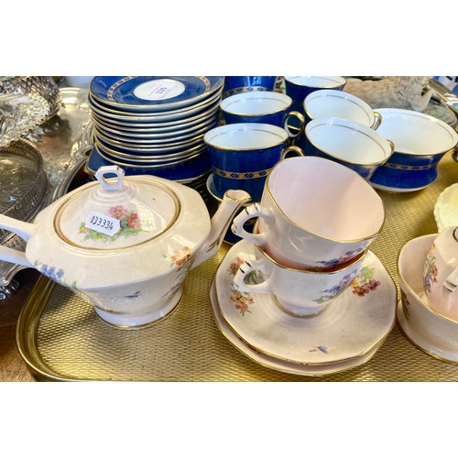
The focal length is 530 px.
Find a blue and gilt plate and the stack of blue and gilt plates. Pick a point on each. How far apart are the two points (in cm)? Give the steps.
Blue and gilt plate: pixel (153, 92), depth ≈ 55.5 cm
Stack of blue and gilt plates: pixel (154, 124), depth ≈ 52.3 cm
Gap across the image ≈ 4.0 cm
Depth gap = 55.5 - 52.3 = 3.2 cm
Distance = √(gap across the image² + depth gap²) = √(4.0² + 3.2²) = 5.1 cm
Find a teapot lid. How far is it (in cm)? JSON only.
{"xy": [116, 212], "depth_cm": 42.2}
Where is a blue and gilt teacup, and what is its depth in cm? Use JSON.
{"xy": [245, 155], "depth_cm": 48.8}
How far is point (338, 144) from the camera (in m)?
0.554
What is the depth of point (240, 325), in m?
0.444
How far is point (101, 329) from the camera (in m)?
0.482
